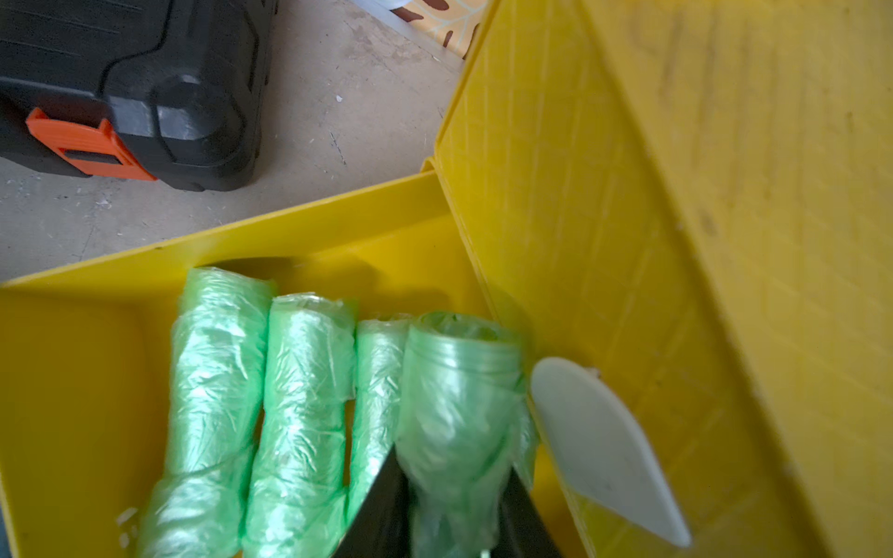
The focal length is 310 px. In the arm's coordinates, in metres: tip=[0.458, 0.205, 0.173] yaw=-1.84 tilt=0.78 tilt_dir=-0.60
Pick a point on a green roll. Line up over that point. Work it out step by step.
Green roll: at (193, 514)
Where the gripper would land: (446, 456)
Error right in the image ≈ -0.079 m
Error up in the image ≈ -0.024 m
Image right, in the arm's axes = (cos(yaw), sin(yaw)) = (cos(-1.84), sin(-1.84)) = (-0.266, -0.964)
Image up, in the arm's axes = (-sin(yaw), cos(yaw)) = (0.964, -0.266)
Move = error right × image right + error up × image up = -0.079 × (-0.266, -0.964) + (-0.024) × (0.964, -0.266) = (-0.002, 0.083) m
Target = tip + move = (0.458, 0.205) + (-0.002, 0.083) = (0.456, 0.288) m
Length of the move = √((-0.002)² + 0.083²) = 0.083 m
Lined up already (within 0.02 m)? 0.083 ≥ 0.02, so no
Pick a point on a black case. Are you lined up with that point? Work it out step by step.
Black case: at (163, 66)
Where the gripper would land: (446, 456)
Error right in the image ≈ -0.135 m
Error up in the image ≈ 0.167 m
Image right, in the arm's axes = (cos(yaw), sin(yaw)) = (cos(-1.84), sin(-1.84)) = (-0.266, -0.964)
Image up, in the arm's axes = (-sin(yaw), cos(yaw)) = (0.964, -0.266)
Move = error right × image right + error up × image up = -0.135 × (-0.266, -0.964) + 0.167 × (0.964, -0.266) = (0.197, 0.086) m
Target = tip + move = (0.458, 0.205) + (0.197, 0.086) = (0.655, 0.291) m
Length of the move = √(0.197² + 0.086²) = 0.215 m
Lined up (within 0.02 m)? 0.215 ≥ 0.02, so no
